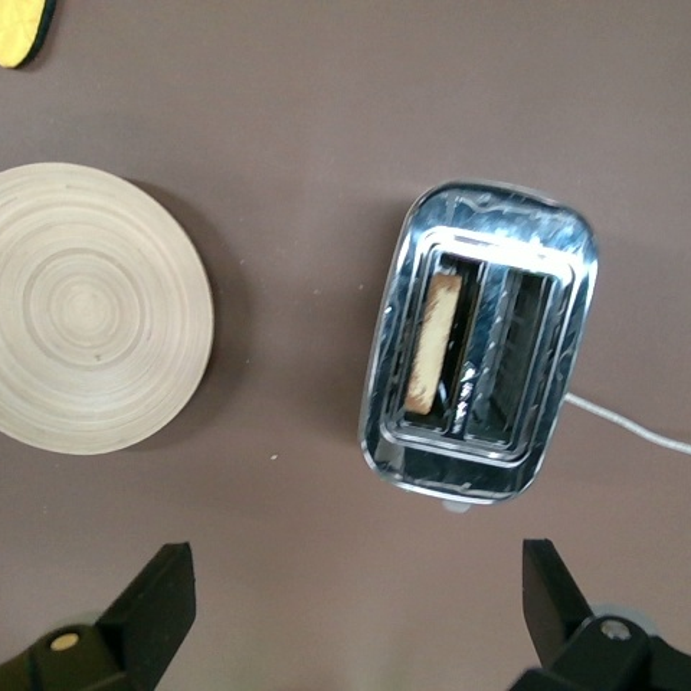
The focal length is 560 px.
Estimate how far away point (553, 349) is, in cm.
42.5
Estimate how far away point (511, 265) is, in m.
0.413
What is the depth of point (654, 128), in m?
0.566
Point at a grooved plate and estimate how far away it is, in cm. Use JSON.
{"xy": [72, 301], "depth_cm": 59.5}
